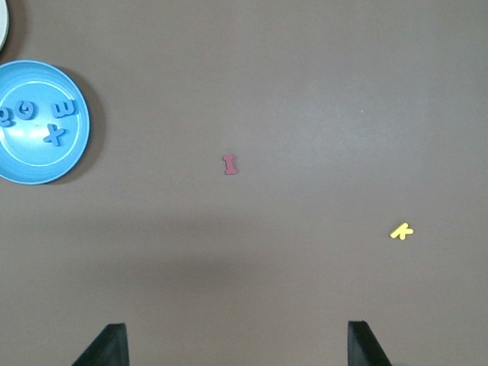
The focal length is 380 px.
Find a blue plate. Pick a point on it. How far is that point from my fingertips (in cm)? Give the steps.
Where the fingertips would meet: at (238, 327), depth ≈ 16.4 cm
Blue plate: at (27, 117), depth ≈ 61.2 cm
Ahead = object depth - fingertip depth = 61.2 - 16.4 = 44.8 cm
Right of the fingertips ≈ -37.8 cm
Down from the fingertips ≈ -18.3 cm
Total distance = √(ahead² + right² + down²) = √(44.8² + (-37.8)² + (-18.3)²) = 61.4 cm
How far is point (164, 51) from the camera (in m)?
0.609
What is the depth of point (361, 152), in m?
0.615
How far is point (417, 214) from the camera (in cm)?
62.1
